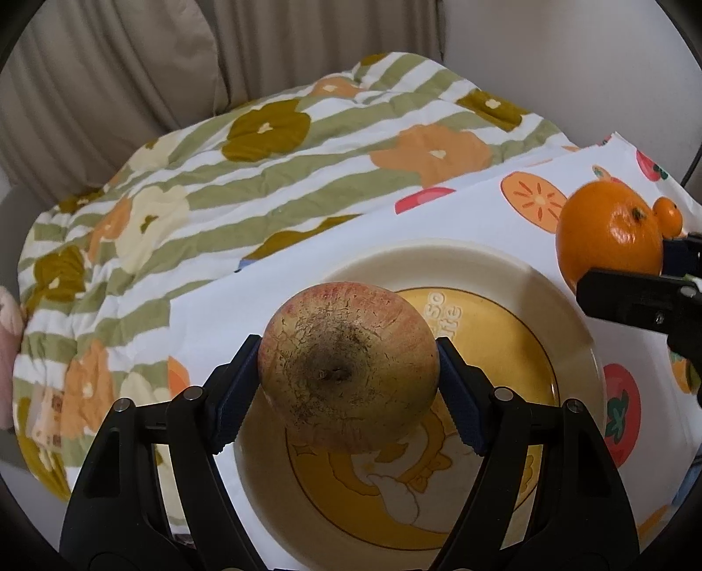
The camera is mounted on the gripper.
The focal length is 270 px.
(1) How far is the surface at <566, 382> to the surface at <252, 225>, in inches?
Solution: Somewhere around 20.8 inches.
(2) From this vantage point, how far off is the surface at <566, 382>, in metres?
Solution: Estimated at 0.110 metres.
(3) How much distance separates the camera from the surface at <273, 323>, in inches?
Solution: Roughly 3.7 inches.
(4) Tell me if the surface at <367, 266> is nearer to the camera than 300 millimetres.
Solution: Yes.
